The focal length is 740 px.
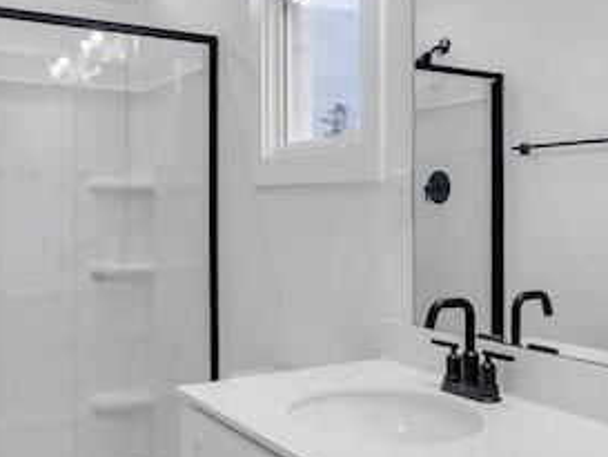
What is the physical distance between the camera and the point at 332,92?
219 cm

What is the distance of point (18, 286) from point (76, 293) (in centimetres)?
23

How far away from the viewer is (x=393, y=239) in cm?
193

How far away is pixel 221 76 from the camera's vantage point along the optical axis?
281cm

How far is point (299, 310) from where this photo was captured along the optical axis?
7.70ft

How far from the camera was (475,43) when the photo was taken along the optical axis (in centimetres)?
164

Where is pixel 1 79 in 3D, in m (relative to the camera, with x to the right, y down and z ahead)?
(-1.06, -0.53, 2.65)

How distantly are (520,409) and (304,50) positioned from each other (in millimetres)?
1397

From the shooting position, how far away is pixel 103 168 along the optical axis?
2.91 m

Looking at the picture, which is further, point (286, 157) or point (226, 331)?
point (226, 331)

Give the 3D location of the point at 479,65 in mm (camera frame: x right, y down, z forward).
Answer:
(397, -366, 1627)

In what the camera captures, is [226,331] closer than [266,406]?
No

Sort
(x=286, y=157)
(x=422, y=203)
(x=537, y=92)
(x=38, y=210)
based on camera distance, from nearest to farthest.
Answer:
(x=537, y=92) < (x=422, y=203) < (x=286, y=157) < (x=38, y=210)

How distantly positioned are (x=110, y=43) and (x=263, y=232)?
0.99 metres

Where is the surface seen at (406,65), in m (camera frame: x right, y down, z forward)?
(0.26, -0.41, 1.85)

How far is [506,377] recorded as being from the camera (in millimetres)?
1558

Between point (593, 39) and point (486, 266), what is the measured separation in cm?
54

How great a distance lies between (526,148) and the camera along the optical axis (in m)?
1.51

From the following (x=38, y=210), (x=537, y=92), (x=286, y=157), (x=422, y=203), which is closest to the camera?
(x=537, y=92)

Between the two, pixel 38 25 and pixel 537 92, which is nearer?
pixel 537 92

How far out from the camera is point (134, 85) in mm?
2910

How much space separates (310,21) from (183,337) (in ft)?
4.46

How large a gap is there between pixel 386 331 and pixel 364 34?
790 millimetres
